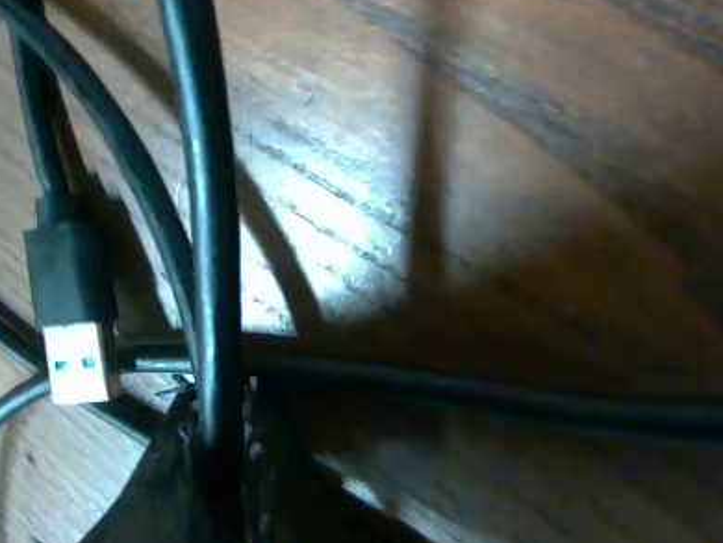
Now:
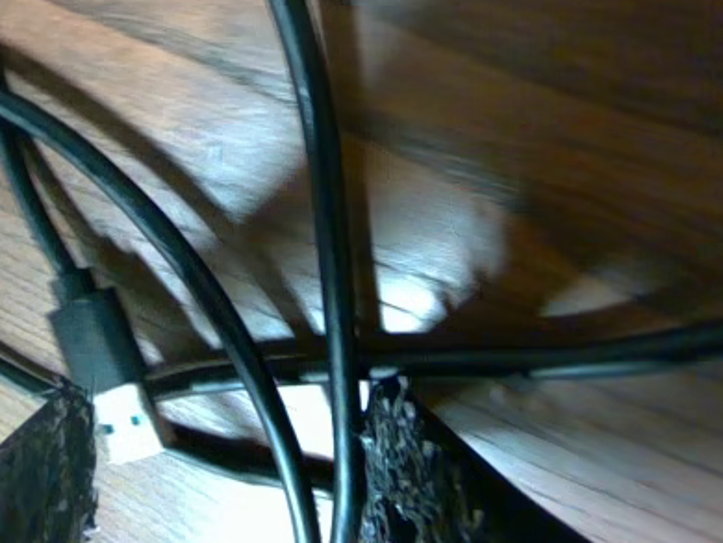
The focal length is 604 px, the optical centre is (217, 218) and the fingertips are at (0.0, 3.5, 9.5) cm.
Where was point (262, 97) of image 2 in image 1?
[388, 42]
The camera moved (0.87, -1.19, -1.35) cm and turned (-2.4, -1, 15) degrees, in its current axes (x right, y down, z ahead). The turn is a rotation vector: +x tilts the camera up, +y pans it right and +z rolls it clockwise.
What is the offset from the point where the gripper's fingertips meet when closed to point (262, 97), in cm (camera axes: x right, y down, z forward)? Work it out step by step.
Match in image 1: (388, 42)
Lens distortion: small
With the camera's turn undone = (388, 42) rotated by (2.4, 1, -15) degrees = (346, -27)
Disparity in y = -27 - 97 = -124 px
Pixels from centre = -27 - 218 = -245 px
Depth = (focal length * move down - pixels from centre * move ahead) / disparity = (604 * (-1.19) - (-245) * (-1.35)) / (-124) = (-718.76 - 330.75) / (-124) = -1049.51 / (-124) = 8.5 cm
Right of the camera = (x - centre x) * depth / focal length = (262 - 217) * 8.5 / 604 = 0.6 cm
Down from the camera = (y - centre y) * depth / focal length = (97 - 218) * 8.5 / 604 = -1.7 cm
From the fingertips = (right, down, depth) - fingertips = (0.6, -1.7, 8.5) - (0.0, 3.5, 9.5) = (0.6, -5.2, -1.0) cm
Between the fingers? no
